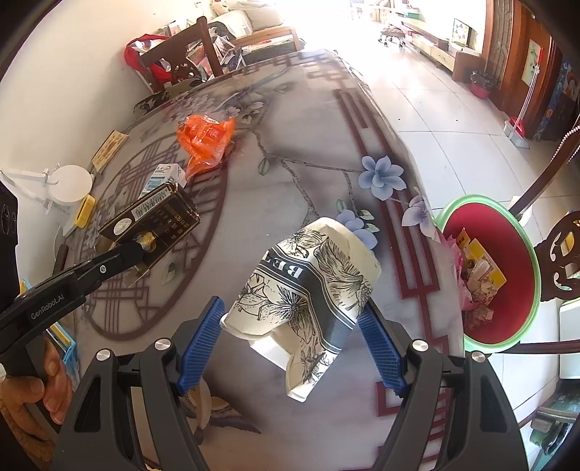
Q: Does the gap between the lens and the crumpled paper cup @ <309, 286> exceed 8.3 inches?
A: No.
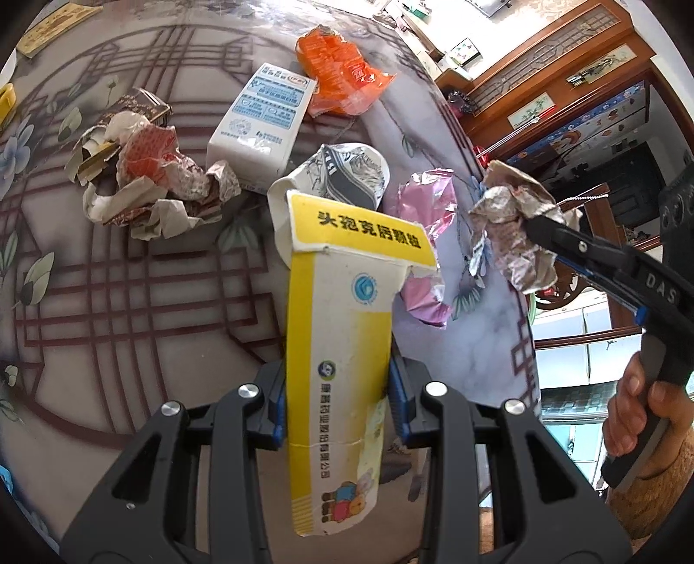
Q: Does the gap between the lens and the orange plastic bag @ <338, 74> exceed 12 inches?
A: No.
